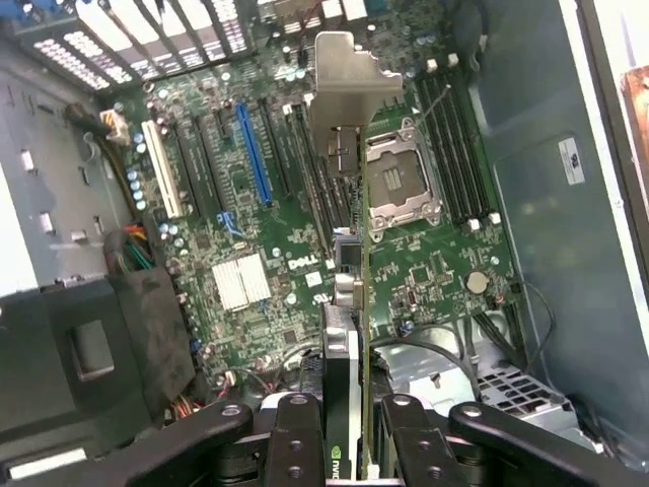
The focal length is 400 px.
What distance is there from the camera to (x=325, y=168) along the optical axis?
1.192 feet

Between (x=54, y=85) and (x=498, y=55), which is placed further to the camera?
(x=498, y=55)

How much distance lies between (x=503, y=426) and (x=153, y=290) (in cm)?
26.8

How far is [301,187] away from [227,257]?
0.304 ft

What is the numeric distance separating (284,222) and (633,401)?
11.41 inches

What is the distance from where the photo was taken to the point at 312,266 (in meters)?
0.368

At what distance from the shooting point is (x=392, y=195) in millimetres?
367

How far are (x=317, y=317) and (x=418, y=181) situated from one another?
0.511 feet

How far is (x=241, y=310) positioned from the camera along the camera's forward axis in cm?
36.5

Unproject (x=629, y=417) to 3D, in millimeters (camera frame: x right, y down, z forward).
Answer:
(208, 115, 269)

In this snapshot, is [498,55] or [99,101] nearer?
[498,55]

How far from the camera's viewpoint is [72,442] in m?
0.226

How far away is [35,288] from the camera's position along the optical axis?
0.216 m

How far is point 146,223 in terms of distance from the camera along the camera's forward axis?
0.340 m

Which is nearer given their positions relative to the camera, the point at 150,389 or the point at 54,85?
the point at 150,389

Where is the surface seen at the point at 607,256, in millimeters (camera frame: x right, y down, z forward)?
(177, 5, 245)

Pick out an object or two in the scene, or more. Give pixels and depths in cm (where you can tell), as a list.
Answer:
- CPU socket (401, 188): 36.7 cm
- gpu (348, 303)
- motherboard (254, 275): 36.0 cm

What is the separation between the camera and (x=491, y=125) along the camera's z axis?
35.4 cm
